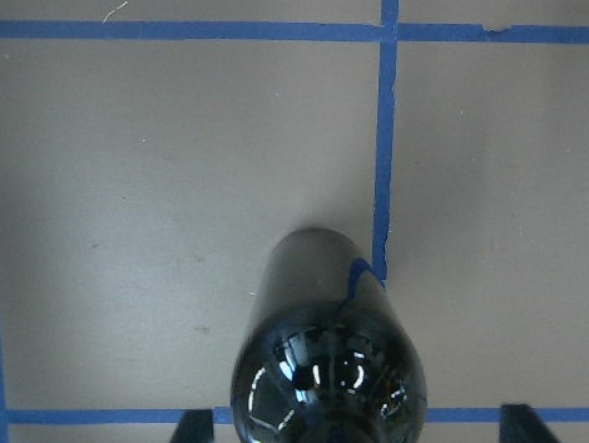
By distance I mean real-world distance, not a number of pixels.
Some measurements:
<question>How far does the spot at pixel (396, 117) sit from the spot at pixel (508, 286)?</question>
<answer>About 5.0 inches apart.</answer>
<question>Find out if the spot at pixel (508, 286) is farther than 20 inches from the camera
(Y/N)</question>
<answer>N</answer>
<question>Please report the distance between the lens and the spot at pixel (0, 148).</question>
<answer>Close to 13.7 inches.</answer>
